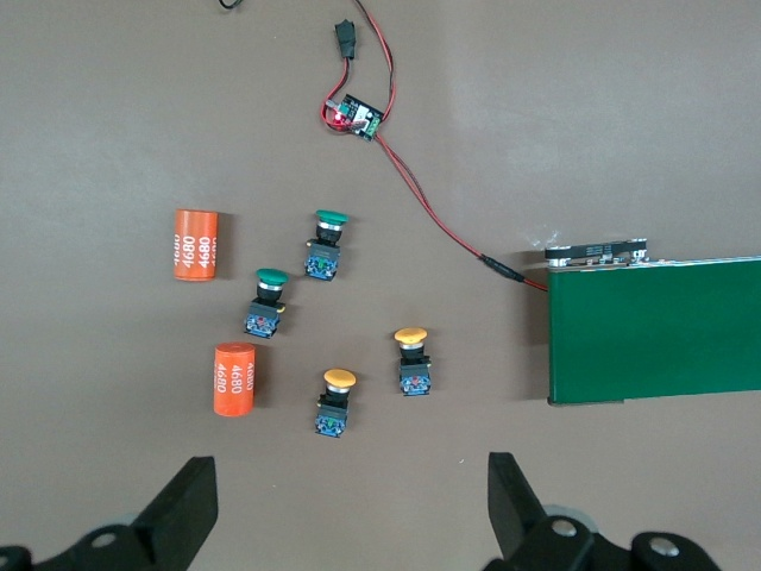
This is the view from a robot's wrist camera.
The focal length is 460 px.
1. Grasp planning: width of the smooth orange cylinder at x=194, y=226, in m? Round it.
0.04 metres.
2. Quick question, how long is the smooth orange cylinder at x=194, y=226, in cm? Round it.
8 centimetres.
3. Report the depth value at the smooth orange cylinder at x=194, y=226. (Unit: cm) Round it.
52 centimetres.
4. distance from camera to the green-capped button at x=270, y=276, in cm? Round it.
54 centimetres.
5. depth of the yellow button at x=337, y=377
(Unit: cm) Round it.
56 centimetres.
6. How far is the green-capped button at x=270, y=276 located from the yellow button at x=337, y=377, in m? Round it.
0.15 metres.
